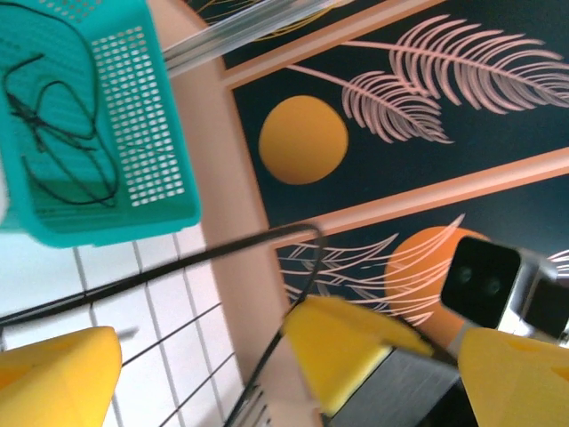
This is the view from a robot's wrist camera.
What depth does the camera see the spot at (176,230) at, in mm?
443

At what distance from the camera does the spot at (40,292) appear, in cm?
36.1

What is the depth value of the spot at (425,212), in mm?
647

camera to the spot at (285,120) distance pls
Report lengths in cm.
71.6

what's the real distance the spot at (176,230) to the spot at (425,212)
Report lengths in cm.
44.7

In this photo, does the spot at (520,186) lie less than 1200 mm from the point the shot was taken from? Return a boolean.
true

